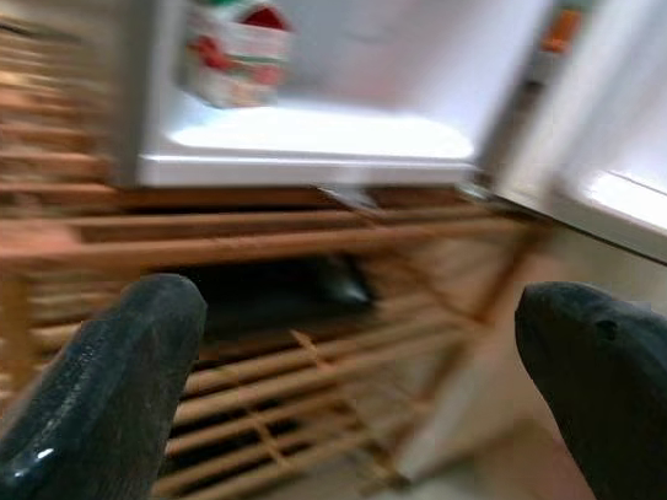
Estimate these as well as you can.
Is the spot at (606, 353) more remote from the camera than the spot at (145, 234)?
No.

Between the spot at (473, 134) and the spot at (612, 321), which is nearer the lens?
spot at (612, 321)

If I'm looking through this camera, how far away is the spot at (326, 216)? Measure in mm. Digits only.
429

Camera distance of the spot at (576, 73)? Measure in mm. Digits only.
471

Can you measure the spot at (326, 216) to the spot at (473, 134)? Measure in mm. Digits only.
194

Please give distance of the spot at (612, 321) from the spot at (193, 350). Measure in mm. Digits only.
74

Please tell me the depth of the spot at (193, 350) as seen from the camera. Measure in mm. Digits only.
97

